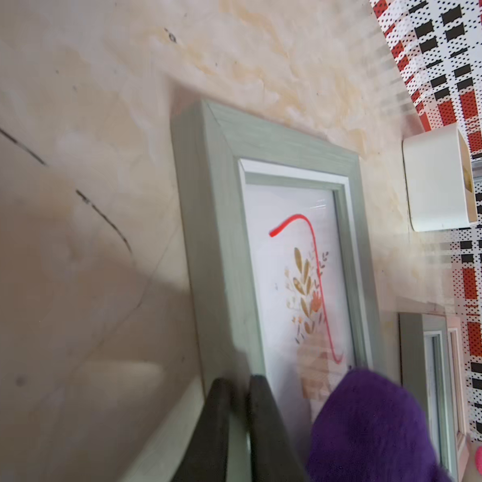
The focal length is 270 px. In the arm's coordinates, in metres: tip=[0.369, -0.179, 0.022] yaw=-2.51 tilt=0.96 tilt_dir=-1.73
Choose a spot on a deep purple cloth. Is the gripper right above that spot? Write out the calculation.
Deep purple cloth: at (370, 442)
Going straight down, the gripper lands at: (206, 379)
Offset right in the image: about 0.045 m
Offset up in the image: about -0.022 m
Image right, in the arm's axes = (cos(yaw), sin(yaw)) = (cos(-2.51), sin(-2.51)) = (-0.807, -0.590)
Image up, in the arm's axes = (-sin(yaw), cos(yaw)) = (0.590, -0.807)
Move = offset right * image right + offset up * image up = 0.045 * (-0.807, -0.590) + (-0.022) * (0.590, -0.807) = (-0.049, -0.009) m
Target = tip + move = (0.369, -0.179) + (-0.049, -0.009) = (0.320, -0.188) m
Distance to move = sqrt((-0.049)^2 + (-0.009)^2) = 0.050 m
Lined up (within 0.02 m)? 0.050 >= 0.02, so no
